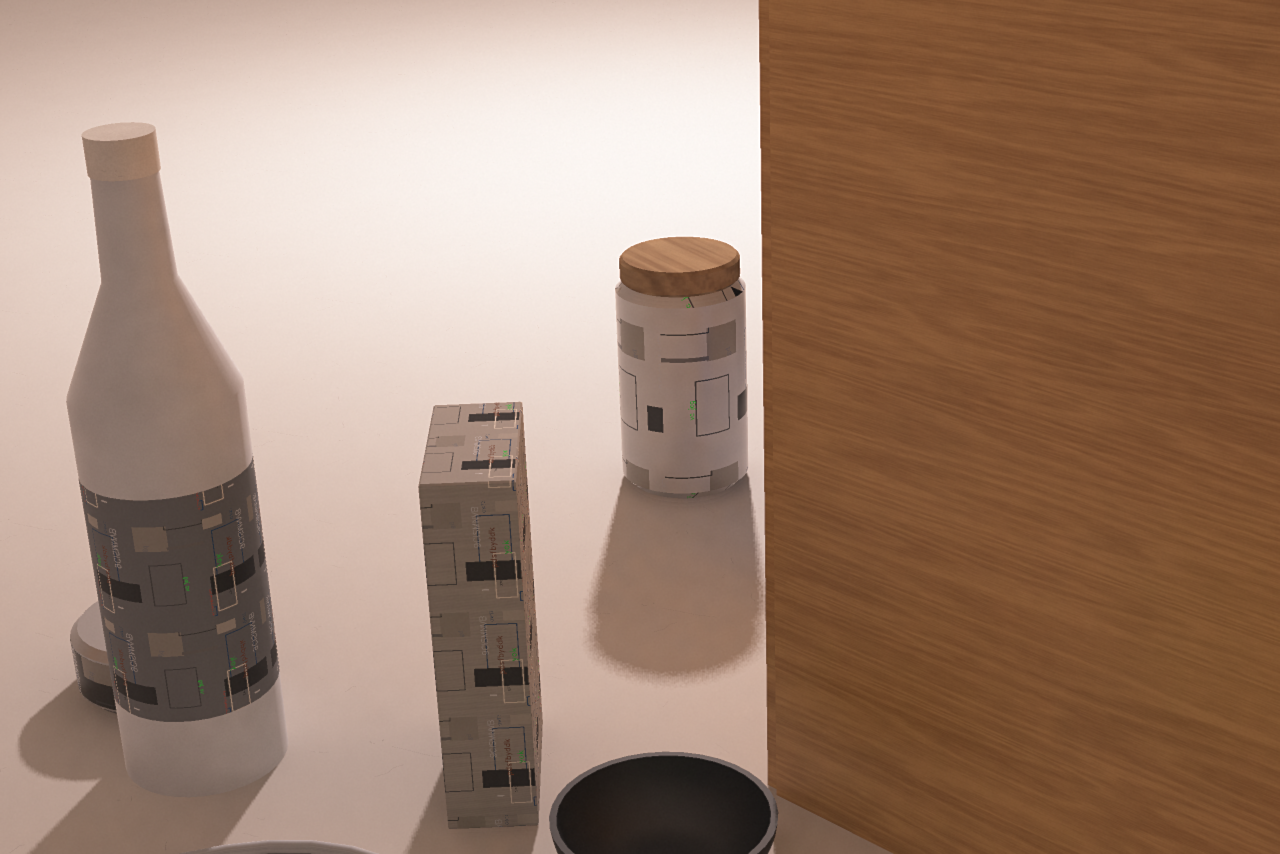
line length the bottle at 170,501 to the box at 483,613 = 14.4 cm
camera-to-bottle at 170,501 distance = 83.8 cm
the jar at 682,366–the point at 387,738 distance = 30.4 cm
